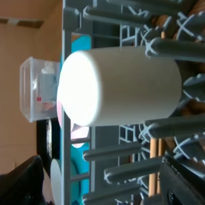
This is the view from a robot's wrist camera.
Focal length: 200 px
Q1. If we only count the gripper's forward direction, how far is the small white cup at x=117, y=88 from the fingertips?
A1. 58 millimetres

Q2. Sideways, where's the small white cup at x=117, y=88 compared to the fingertips?
A2. right: 12 millimetres

